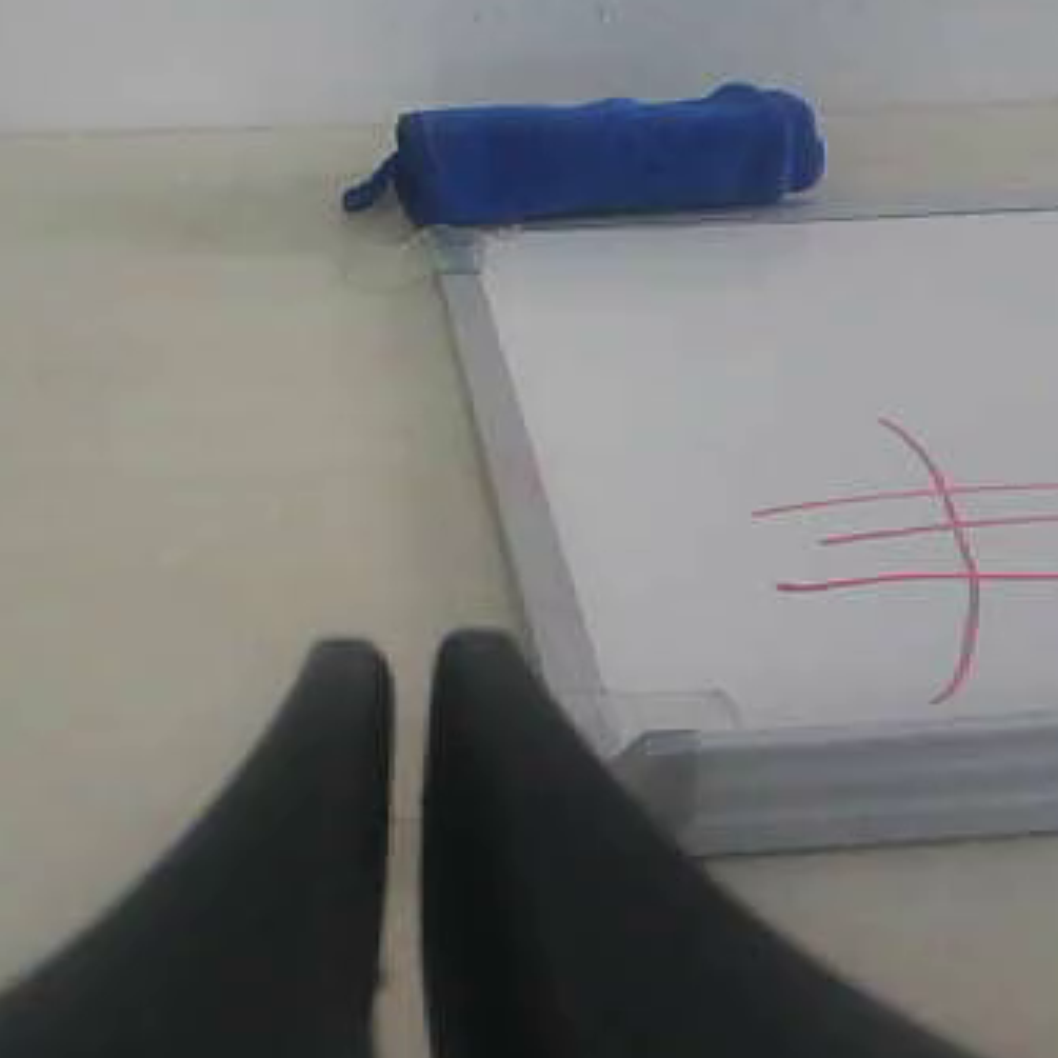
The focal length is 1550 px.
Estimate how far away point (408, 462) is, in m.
0.464
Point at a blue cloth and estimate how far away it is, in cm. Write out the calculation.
Location: (743, 146)
Edges: (579, 109), (586, 213)
Apparent span = √((586 − 579)² + (213 − 109)²) = 104 px
Real span ≈ 3.8 cm
Distance = focal length × real span ÷ apparent span = 1550 × 3.8 ÷ 104 = 56.6 cm
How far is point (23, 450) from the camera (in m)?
0.467
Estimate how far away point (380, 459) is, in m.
0.465
